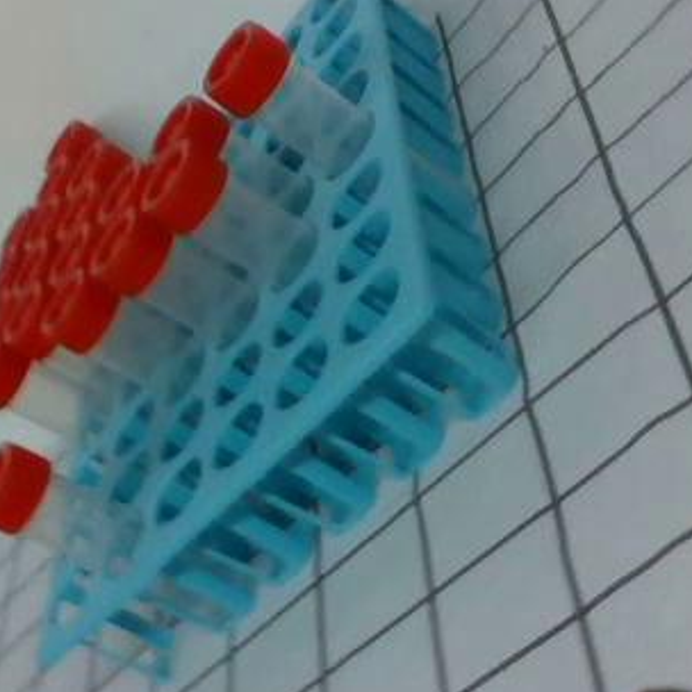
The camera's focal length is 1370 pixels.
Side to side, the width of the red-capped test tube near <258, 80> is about 23 mm.
